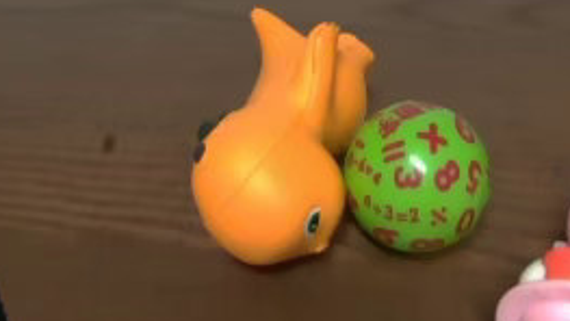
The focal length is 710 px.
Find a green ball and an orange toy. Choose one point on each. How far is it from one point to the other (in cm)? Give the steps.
Green ball: pixel (415, 159), depth ≈ 29.6 cm
Orange toy: pixel (265, 176), depth ≈ 29.5 cm
Difference in the image plane ≈ 6.3 cm
Depth difference = 29.6 − 29.5 = 0.1 cm
Total distance = √(difference in the image plane² + depth difference²) = √(6.3² + 0.1²) = 6.3 cm
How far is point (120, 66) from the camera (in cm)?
48.5
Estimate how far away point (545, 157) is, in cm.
38.6
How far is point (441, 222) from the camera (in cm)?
30.0
